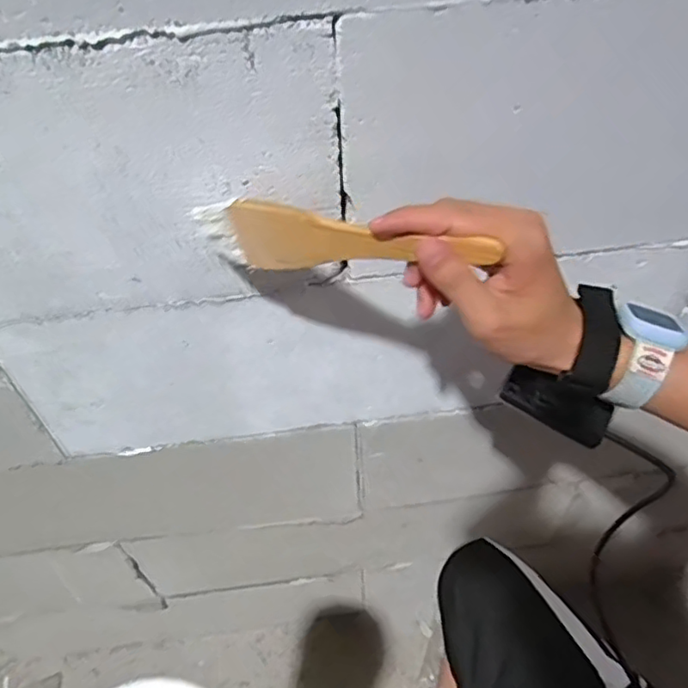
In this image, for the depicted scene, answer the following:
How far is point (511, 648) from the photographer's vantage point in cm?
57.0

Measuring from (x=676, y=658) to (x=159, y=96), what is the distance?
1.156 metres

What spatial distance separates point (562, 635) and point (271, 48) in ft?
1.786

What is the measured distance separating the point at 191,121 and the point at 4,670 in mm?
1012

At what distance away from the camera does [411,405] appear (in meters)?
0.641

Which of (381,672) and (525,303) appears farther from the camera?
(381,672)

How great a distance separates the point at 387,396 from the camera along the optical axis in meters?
0.620

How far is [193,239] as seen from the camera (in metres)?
0.444

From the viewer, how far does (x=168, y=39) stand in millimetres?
343

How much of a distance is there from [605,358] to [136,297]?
1.101ft

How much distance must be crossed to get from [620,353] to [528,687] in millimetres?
343

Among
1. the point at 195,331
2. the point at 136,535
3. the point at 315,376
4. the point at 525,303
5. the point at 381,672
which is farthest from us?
the point at 381,672

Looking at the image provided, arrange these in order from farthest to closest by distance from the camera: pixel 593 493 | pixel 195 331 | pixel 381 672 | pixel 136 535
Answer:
1. pixel 381 672
2. pixel 593 493
3. pixel 136 535
4. pixel 195 331

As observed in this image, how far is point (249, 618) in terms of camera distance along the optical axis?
108.8cm

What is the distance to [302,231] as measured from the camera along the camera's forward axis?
1.204 feet

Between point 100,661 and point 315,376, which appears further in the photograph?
point 100,661

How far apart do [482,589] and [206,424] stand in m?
0.316

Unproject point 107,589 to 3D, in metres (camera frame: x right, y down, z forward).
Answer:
(-0.321, 0.333, 0.844)

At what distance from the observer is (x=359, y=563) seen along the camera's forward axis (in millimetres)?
909

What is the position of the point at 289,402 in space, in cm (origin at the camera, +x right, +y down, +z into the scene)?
(-5.3, 5.7, 60.3)

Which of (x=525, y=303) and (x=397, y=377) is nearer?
(x=525, y=303)

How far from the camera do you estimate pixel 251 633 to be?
41.62 inches

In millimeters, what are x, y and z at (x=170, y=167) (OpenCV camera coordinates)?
(-112, -114, 401)
